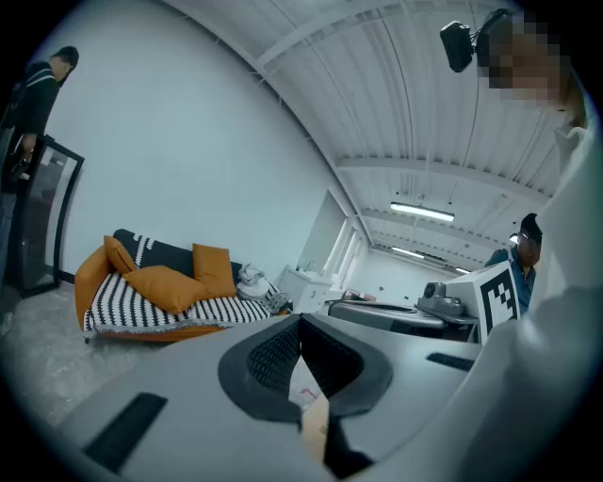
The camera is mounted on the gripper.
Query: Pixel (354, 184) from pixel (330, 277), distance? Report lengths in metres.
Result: 2.52
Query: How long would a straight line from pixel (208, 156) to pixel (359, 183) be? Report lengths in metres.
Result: 2.80
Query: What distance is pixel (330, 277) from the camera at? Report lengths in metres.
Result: 3.95
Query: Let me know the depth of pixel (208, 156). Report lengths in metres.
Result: 1.11
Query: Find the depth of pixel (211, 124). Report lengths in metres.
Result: 1.02
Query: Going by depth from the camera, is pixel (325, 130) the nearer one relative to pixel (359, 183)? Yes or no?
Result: Yes.
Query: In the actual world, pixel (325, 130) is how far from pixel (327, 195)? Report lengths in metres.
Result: 1.30
